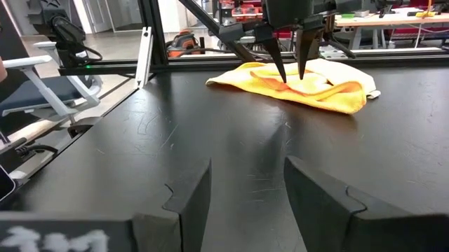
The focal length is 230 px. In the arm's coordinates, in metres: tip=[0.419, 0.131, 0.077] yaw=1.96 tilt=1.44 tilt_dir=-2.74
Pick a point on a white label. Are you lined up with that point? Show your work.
White label: at (24, 240)
Where the gripper would land, going straight down: below the image
Error right in the image ≈ -0.040 m
Error up in the image ≈ -0.064 m (measured in the arm's xy plane; from this camera angle, the point appears above the landing spot)
Image right, in the arm's axes = (cos(yaw), sin(yaw)) = (cos(1.96), sin(1.96)) = (-0.379, 0.925)
Image up, in the arm's axes = (-sin(yaw), cos(yaw)) = (-0.925, -0.379)
Move = error right × image right + error up × image up = -0.040 × (-0.379, 0.925) + (-0.064) × (-0.925, -0.379) = (0.074, -0.013) m
Goal = tip + move = (0.419, 0.131) + (0.074, -0.013) = (0.493, 0.118) m
Length of the move = √(0.074² + (-0.013)²) = 0.075 m
Lined up (within 0.02 m)? 0.075 ≥ 0.02, so no
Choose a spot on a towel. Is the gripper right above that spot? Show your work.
Towel: at (334, 87)
Where the gripper would land, going straight down: below the image
Error right in the image ≈ 0.141 m
Error up in the image ≈ 0.225 m
Image right, in the arm's axes = (cos(yaw), sin(yaw)) = (cos(1.96), sin(1.96)) = (-0.379, 0.925)
Image up, in the arm's axes = (-sin(yaw), cos(yaw)) = (-0.925, -0.379)
Move = error right × image right + error up × image up = 0.141 × (-0.379, 0.925) + 0.225 × (-0.925, -0.379) = (-0.262, 0.045) m
Goal = tip + move = (0.419, 0.131) + (-0.262, 0.045) = (0.157, 0.176) m
Length of the move = √((-0.262)² + 0.045²) = 0.266 m
Lined up (within 0.02 m)? 0.266 ≥ 0.02, so no
